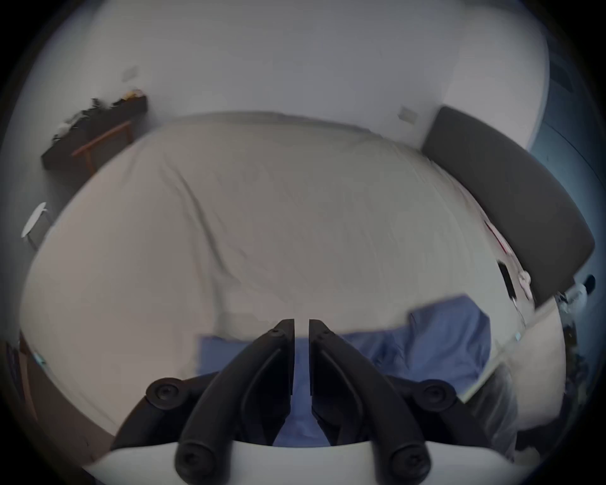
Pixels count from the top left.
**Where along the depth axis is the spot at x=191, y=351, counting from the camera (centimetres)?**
16.8

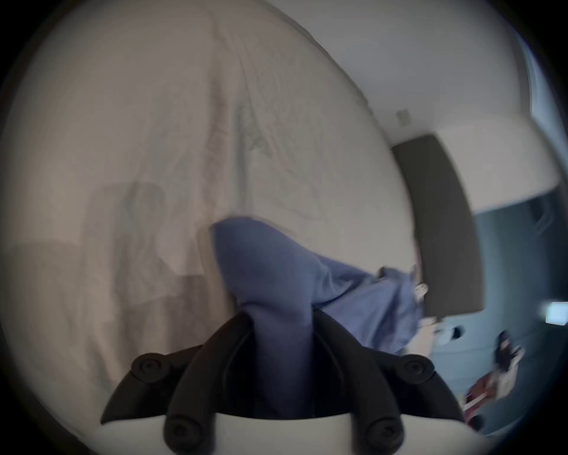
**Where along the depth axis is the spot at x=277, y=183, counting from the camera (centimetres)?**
15.6

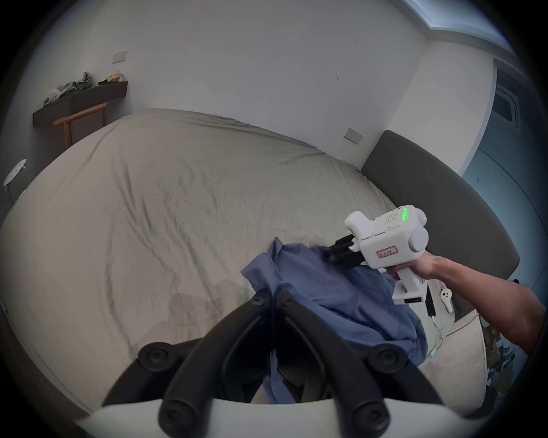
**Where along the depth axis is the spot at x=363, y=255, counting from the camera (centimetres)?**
24.7

